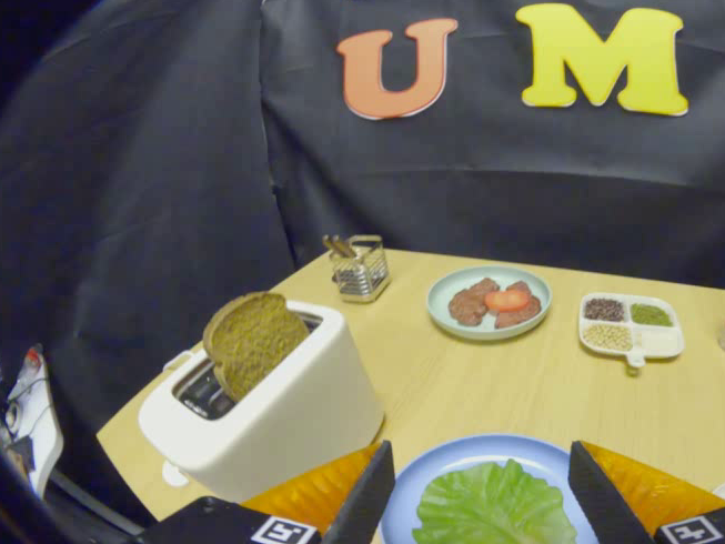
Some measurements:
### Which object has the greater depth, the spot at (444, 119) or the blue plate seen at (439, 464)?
spot at (444, 119)

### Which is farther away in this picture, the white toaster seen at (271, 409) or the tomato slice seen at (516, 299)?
tomato slice

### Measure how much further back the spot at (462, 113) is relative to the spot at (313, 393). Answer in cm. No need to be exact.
42

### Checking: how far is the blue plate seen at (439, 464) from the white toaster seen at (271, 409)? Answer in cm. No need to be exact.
16

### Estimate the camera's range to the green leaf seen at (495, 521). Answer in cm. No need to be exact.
20

